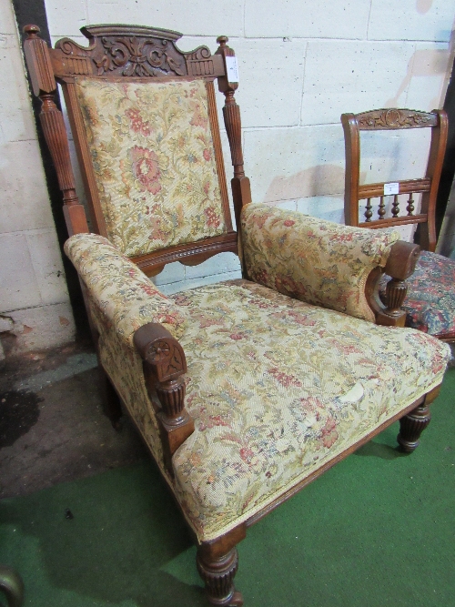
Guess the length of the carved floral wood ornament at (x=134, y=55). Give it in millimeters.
422

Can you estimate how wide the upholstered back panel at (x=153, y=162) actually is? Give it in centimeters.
32.6

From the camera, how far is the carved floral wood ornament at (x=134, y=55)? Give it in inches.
48.6

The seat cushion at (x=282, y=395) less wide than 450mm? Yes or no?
No

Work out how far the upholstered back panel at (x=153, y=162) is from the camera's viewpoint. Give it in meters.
1.280

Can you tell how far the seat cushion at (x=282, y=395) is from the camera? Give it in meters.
0.950

